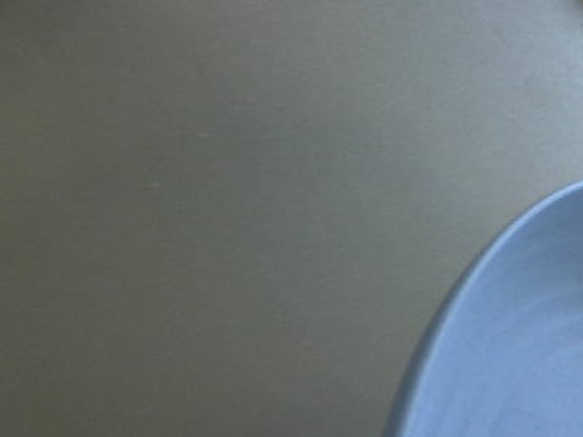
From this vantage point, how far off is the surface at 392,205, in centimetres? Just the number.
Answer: 28.6
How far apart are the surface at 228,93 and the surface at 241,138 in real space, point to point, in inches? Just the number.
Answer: 0.7
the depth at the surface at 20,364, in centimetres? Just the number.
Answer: 21.7
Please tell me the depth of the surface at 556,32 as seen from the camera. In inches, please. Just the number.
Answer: 13.5
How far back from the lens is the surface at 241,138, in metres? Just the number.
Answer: 0.263
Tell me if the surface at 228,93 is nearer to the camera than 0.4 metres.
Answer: Yes
